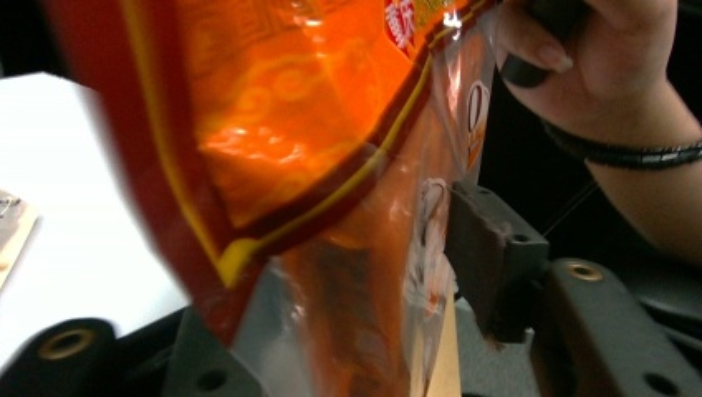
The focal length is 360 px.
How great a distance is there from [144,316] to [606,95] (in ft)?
0.933

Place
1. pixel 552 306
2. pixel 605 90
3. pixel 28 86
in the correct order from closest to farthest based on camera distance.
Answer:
pixel 552 306 → pixel 605 90 → pixel 28 86

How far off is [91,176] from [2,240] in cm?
10.1

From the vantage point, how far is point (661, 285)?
263 millimetres

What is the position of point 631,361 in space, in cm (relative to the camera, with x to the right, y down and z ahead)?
(3.9, 2.3, 5.0)

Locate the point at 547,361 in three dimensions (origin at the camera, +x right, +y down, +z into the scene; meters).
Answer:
(0.039, 0.032, 0.070)

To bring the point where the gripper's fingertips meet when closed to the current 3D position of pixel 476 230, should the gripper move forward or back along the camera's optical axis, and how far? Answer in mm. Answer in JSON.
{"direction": "back", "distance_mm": 28}

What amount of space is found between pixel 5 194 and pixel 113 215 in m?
0.063

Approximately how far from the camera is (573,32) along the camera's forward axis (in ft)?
0.584

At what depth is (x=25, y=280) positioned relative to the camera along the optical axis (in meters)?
0.203

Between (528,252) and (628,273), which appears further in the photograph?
(628,273)

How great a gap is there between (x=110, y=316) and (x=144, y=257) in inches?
2.00

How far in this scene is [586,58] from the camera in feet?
0.601

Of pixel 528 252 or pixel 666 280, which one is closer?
pixel 528 252

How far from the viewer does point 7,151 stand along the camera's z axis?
30.1 centimetres

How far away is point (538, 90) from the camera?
21.1 centimetres

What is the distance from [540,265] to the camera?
0.251 feet

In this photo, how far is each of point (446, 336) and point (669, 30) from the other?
0.222 metres

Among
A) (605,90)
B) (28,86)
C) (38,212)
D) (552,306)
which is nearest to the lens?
(552,306)

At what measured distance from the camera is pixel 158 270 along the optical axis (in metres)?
0.233

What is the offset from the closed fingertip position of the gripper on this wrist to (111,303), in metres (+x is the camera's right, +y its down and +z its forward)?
(-0.146, 0.052, 0.090)

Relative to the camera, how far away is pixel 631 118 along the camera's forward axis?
0.681 feet

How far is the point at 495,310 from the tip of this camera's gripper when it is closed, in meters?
0.044

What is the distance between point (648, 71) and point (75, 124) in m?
0.472

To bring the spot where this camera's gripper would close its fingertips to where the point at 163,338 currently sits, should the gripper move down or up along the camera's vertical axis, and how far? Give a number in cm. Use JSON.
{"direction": "down", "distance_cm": 1.7}

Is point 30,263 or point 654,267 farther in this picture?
point 654,267

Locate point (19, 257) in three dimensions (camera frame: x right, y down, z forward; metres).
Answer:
(-0.200, 0.035, 0.215)
